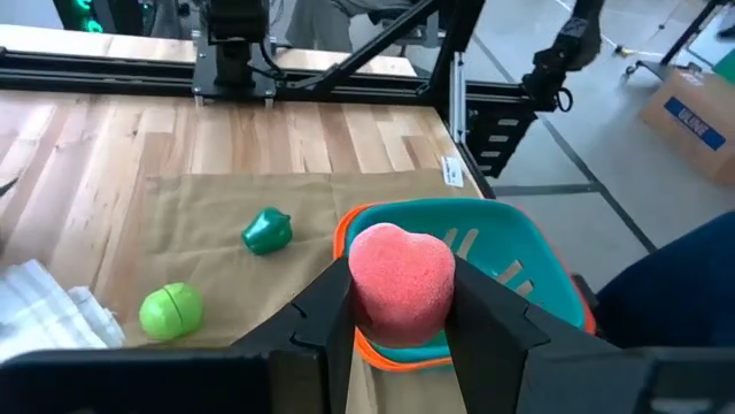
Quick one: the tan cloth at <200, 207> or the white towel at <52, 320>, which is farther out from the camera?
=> The tan cloth
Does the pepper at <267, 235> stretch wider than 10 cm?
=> No
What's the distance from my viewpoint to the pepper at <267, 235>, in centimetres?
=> 41.0 cm
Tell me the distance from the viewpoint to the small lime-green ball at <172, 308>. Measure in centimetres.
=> 33.1 cm
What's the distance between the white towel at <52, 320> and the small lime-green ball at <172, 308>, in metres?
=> 0.101 m
